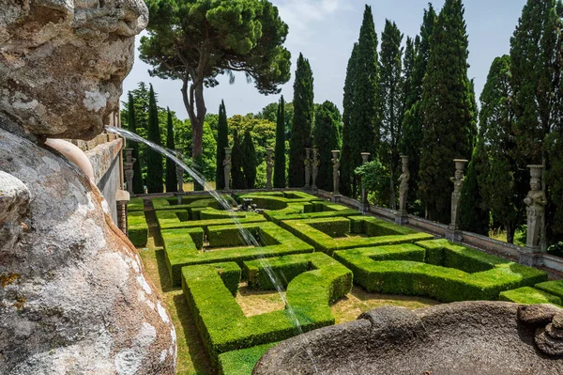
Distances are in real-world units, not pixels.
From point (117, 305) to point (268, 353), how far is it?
403cm

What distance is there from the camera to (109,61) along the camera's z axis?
3.64ft

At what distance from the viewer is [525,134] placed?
11.7 m

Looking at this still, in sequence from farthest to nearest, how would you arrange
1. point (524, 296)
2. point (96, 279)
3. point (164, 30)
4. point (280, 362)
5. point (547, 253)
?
point (164, 30)
point (547, 253)
point (524, 296)
point (280, 362)
point (96, 279)

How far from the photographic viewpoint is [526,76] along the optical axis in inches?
467

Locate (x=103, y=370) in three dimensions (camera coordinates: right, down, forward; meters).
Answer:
(-0.43, 0.44, 0.91)

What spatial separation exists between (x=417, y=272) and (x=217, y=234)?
22.8ft

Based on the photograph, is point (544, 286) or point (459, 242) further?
point (459, 242)

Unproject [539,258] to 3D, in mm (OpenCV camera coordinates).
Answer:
(7252, 2008, 10586)

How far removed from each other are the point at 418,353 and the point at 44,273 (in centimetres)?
562

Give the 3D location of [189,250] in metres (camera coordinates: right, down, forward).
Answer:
(-2.62, 1.78, 10.64)

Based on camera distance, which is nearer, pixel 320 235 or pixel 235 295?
pixel 235 295

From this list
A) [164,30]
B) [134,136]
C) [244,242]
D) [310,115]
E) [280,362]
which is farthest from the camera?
[310,115]

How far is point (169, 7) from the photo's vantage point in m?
21.4

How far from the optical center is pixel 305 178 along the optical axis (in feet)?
84.0

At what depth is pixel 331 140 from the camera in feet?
82.1

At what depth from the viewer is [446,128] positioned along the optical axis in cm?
1490

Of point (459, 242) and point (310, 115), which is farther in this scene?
point (310, 115)

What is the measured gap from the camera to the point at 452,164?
1484cm

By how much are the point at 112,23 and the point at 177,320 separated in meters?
7.48

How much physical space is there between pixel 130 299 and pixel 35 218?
31 centimetres

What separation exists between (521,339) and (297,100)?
2223cm

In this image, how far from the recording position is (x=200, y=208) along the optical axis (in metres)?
17.6
